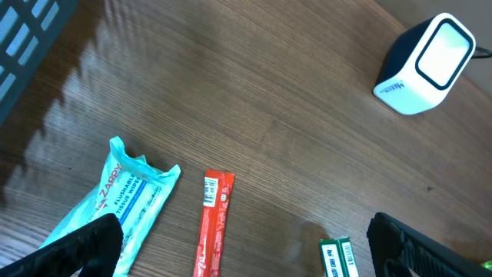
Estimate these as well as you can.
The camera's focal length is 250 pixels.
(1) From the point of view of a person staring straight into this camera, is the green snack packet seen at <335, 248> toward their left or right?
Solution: left
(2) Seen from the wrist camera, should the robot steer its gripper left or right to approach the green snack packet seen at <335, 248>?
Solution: right
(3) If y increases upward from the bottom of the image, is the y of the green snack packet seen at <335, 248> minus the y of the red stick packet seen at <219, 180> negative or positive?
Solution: negative
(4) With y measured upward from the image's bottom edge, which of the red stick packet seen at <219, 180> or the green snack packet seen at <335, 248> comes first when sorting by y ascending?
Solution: the green snack packet
